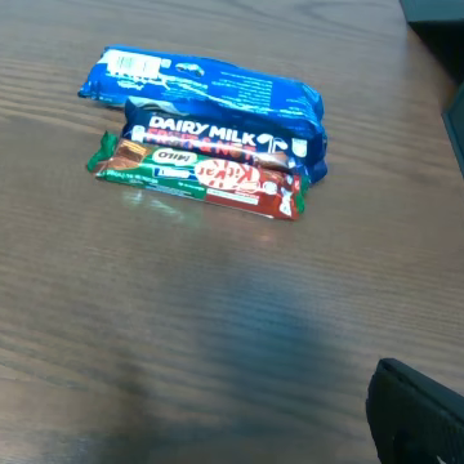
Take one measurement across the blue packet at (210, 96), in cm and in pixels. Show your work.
Physical size ≈ 16.7 cm
Edges: (102, 57), (326, 139)
Apparent size = √((326 − 102)² + (139 − 57)²) = 239 px
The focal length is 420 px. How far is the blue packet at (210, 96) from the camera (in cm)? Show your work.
Distance from the camera = focal length × physical size / apparent size = 420 × 16.7 / 239 = 29.3 cm
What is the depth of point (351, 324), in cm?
22.7
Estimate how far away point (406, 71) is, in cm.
38.5
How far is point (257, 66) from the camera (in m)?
0.38
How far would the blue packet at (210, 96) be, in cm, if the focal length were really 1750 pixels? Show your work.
Distance from the camera = focal length × physical size / apparent size = 1750 × 16.7 / 239 = 122.3 cm
